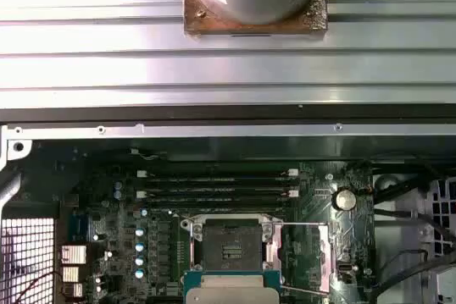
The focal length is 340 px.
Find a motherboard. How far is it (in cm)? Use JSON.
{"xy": [149, 221], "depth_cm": 34.0}
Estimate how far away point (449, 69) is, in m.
0.355
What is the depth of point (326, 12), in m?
0.357
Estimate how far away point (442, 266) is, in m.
0.260
